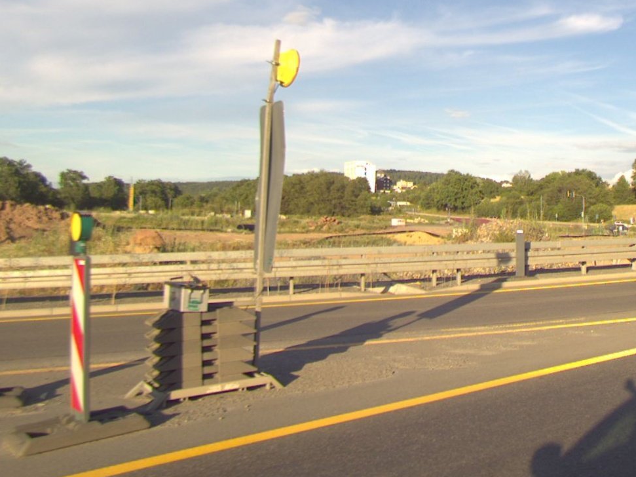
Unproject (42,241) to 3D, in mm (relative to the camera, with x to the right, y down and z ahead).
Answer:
(-11158, 68, 29406)

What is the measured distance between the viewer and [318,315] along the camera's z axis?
34.3 feet

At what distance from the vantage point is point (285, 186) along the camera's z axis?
19.4 ft

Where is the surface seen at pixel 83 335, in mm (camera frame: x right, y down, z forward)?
(-3021, 1215, 9313)

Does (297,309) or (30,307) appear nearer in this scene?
(297,309)

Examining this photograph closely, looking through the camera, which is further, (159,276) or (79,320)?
(159,276)

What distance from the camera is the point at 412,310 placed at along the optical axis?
10.7 meters

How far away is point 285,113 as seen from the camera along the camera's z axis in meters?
6.07

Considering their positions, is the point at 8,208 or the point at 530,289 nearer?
the point at 530,289

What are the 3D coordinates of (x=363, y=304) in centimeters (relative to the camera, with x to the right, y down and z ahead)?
(84, 112, 1158)

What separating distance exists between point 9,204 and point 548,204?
61731 millimetres

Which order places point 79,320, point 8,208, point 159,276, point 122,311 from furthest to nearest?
point 8,208, point 159,276, point 122,311, point 79,320

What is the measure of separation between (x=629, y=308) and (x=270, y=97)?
23.7 feet

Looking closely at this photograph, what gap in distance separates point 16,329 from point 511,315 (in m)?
7.25

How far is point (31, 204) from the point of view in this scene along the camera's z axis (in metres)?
72.6

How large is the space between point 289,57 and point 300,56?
10 centimetres

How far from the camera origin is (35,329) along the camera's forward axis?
10.1 m

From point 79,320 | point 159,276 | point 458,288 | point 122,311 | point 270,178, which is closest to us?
point 270,178

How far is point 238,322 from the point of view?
393 inches

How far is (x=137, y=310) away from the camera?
1192 centimetres

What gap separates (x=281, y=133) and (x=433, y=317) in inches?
187

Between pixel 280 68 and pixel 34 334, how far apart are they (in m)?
5.75

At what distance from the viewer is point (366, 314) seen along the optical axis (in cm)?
1054
